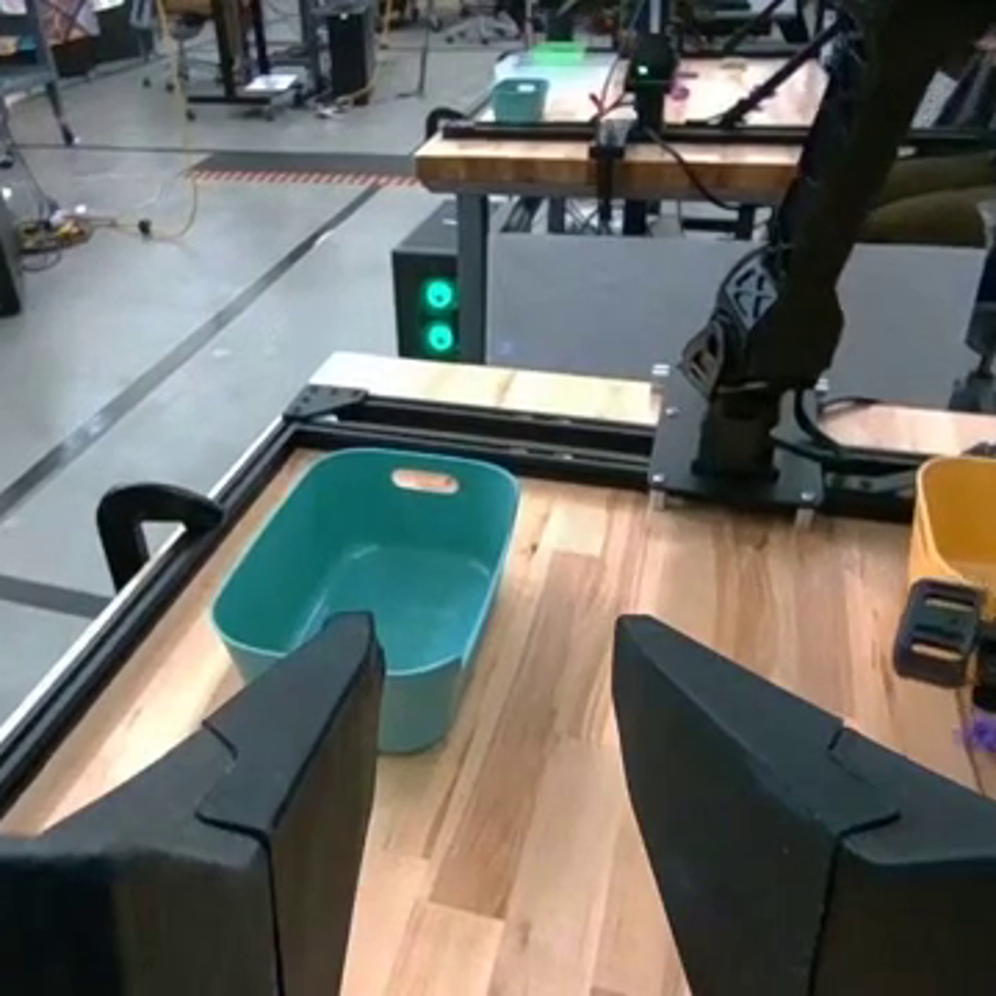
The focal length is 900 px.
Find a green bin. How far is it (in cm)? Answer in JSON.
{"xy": [385, 535], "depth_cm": 65.2}
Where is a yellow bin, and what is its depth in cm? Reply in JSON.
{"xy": [994, 502], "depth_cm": 58.2}
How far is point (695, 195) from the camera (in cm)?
156.7
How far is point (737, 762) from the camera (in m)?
0.07
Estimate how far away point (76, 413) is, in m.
2.77
